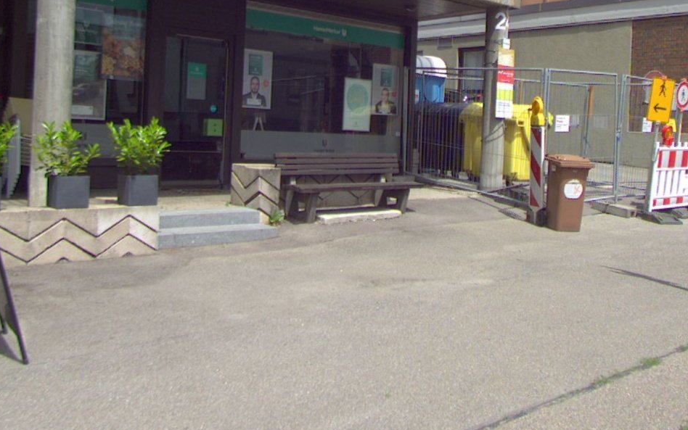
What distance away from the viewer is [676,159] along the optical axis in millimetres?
11047

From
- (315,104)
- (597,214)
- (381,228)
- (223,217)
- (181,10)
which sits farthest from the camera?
(315,104)

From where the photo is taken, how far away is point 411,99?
489 inches

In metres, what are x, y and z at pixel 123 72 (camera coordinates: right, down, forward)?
(-2.99, -1.85, 9.51)

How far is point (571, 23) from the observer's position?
19.8 m

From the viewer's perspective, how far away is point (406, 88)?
489 inches

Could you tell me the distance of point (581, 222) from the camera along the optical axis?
30.3ft

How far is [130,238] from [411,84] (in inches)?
278

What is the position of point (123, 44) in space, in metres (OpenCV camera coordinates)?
(-2.97, -2.20, 9.46)

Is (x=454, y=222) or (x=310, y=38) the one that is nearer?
(x=454, y=222)

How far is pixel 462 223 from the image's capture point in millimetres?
8949

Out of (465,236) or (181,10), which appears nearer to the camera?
(465,236)

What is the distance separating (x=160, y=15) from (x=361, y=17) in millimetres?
3822

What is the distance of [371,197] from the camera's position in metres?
9.64

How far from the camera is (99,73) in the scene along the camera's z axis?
935 cm

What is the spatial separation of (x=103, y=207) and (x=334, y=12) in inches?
254

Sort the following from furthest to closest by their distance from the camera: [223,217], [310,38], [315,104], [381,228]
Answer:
[310,38] → [315,104] → [381,228] → [223,217]

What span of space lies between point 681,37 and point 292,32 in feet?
34.8

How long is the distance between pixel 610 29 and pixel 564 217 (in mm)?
11737

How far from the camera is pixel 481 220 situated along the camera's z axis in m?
9.22

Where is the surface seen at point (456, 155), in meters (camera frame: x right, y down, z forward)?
(1.99, -1.02, 12.77)

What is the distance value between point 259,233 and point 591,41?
14.8m

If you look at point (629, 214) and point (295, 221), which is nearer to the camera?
point (295, 221)
